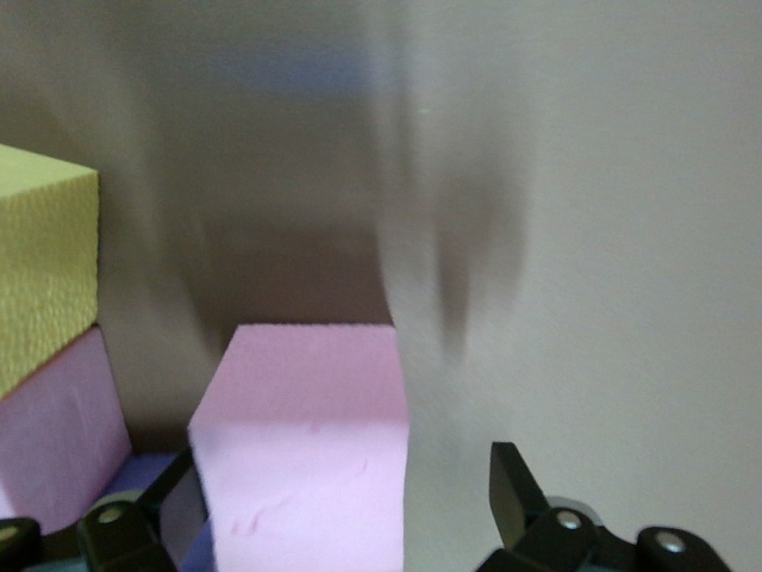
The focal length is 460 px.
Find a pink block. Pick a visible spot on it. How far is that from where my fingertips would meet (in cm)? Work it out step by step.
Where the fingertips would meet: at (355, 465), depth ≈ 16.4 cm
Pink block: at (305, 460), depth ≈ 12.6 cm
Ahead = object depth - fingertip depth = 12.6 - 16.4 = -3.8 cm
Right of the fingertips ≈ -1.1 cm
Down from the fingertips ≈ -1.6 cm
Distance = sqrt(ahead^2 + right^2 + down^2) = sqrt((-3.8)^2 + (-1.1)^2 + (-1.6)^2) = 4.3 cm
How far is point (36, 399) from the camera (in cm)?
14.8
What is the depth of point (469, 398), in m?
0.193
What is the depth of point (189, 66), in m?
0.144
